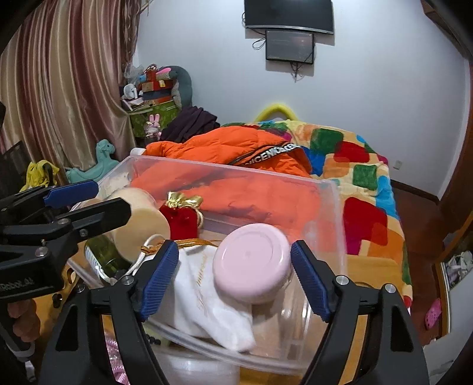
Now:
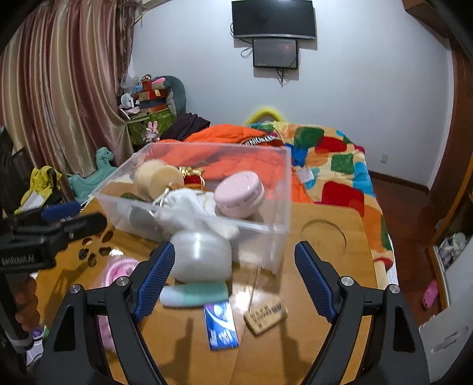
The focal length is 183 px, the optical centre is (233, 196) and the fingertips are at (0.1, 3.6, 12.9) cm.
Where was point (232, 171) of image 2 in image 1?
[241, 199]
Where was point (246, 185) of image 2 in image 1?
[267, 266]
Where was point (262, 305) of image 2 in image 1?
out of view
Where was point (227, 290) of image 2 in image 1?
out of view
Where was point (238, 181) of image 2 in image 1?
[253, 250]
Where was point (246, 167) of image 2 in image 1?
[261, 191]
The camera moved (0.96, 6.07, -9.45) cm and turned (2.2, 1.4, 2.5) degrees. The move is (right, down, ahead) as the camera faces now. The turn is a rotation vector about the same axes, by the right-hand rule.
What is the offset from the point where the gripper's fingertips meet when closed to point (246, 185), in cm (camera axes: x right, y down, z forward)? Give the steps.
In image 1: (267, 266)
Lens distortion: small
With the camera's turn undone = (267, 266) rotated by (-2.2, -1.4, -2.5) degrees = (266, 272)
Shift in y = 272 − 185 = 87 px
Pixels from centre = 272 − 196 = 76 px
Depth = (focal length × move down − pixels from centre × move ahead) / shift = (183 × 6.07 − 76 × (-9.45)) / 87 = (1110.81 − (-718.2)) / 87 = 1829.01 / 87 = 21.0 cm
Right of the camera = (x − centre x) × depth / focal length = (246 − 233) × 21.0 / 183 = 1.5 cm
Down from the camera = (y − centre y) × depth / focal length = (185 − 196) × 21.0 / 183 = -1.3 cm
Offset = (right, down, depth) − fingertips = (1.5, -1.3, 21.0) − (0.1, 3.6, 12.9) = (1.4, -4.9, 8.1) cm
Between the fingers? no
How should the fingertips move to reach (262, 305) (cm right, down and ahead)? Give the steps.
In image 1: out of view, so can't triangulate
Depth by eye ≈ 15.2 cm
Right of the camera ≈ 2.8 cm
Down from the camera ≈ 10.5 cm
Offset = (right, down, depth) − fingertips = (2.8, 10.5, 15.2) − (0.1, 3.6, 12.9) = (2.7, 6.9, 2.3) cm
Between the fingers? no
